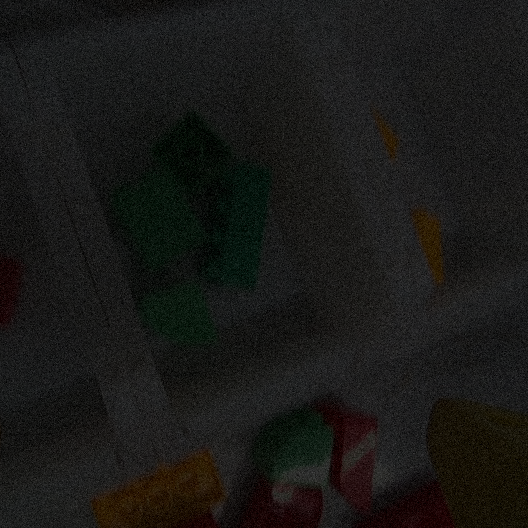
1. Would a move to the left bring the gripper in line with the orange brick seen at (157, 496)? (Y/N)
Y
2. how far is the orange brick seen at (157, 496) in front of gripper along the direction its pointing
Approximately 3.0 in
